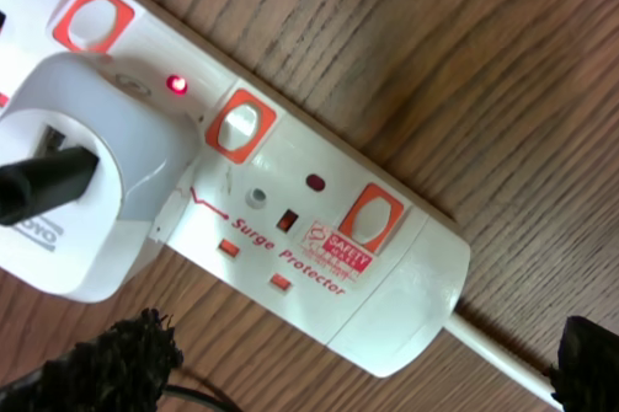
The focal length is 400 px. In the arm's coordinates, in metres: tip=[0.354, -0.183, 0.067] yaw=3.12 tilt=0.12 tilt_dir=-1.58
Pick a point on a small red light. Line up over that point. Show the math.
Small red light: at (176, 81)
Where the gripper would land: (369, 247)
Error right in the image ≈ -0.062 m
Error up in the image ≈ 0.056 m
Image right, in the arm's axes = (cos(yaw), sin(yaw)) = (cos(3.12), sin(3.12)) = (-1.000, 0.022)
Image up, in the arm's axes = (-sin(yaw), cos(yaw)) = (-0.022, -1.000)
Move = error right × image right + error up × image up = -0.062 × (-1.000, 0.022) + 0.056 × (-0.022, -1.000) = (0.061, -0.057) m
New position = tip + move = (0.354, -0.183) + (0.061, -0.057) = (0.415, -0.240) m
Distance to move = √(0.061² + (-0.057)²) = 0.083 m
Lined up to begin with (within 0.02 m)? 0.083 ≥ 0.02, so no
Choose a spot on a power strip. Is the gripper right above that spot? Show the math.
Power strip: at (302, 225)
Where the gripper would land: (369, 247)
Error right in the image ≈ -0.023 m
Error up in the image ≈ 0.008 m
Image right, in the arm's axes = (cos(yaw), sin(yaw)) = (cos(3.12), sin(3.12)) = (-1.000, 0.022)
Image up, in the arm's axes = (-sin(yaw), cos(yaw)) = (-0.022, -1.000)
Move = error right × image right + error up × image up = -0.023 × (-1.000, 0.022) + 0.008 × (-0.022, -1.000) = (0.023, -0.009) m
New position = tip + move = (0.354, -0.183) + (0.023, -0.009) = (0.377, -0.192) m
Distance to move = √(0.023² + (-0.009)²) = 0.025 m
Lined up (within 0.02 m)? 0.025 ≥ 0.02, so no
